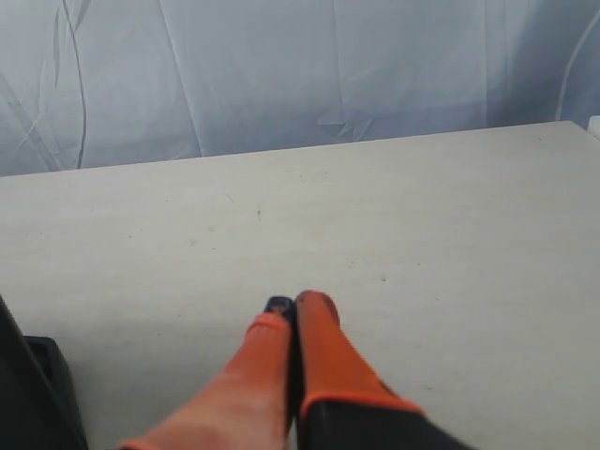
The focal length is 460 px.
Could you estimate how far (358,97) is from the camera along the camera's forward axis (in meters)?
0.739

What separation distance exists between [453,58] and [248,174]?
359mm

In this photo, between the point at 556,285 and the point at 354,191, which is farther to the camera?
the point at 354,191

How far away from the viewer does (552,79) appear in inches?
28.29

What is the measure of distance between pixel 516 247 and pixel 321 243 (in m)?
0.187

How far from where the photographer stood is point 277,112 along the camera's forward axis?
756 mm

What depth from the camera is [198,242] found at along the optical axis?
1.680 ft

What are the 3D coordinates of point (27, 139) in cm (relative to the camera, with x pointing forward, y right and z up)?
(79.3, -46.1, 11.3)

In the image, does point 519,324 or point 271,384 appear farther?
point 519,324

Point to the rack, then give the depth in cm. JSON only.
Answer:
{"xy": [33, 395], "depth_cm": 26.7}

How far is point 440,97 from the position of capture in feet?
2.417

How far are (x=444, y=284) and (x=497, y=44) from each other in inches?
17.77

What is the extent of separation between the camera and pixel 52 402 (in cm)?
27.5

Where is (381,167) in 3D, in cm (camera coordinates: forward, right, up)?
(61.1, 10.9, 5.1)

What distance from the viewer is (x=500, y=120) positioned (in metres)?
0.754

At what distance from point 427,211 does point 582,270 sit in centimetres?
15.7

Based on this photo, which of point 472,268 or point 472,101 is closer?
point 472,268

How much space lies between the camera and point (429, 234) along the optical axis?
1.555 feet
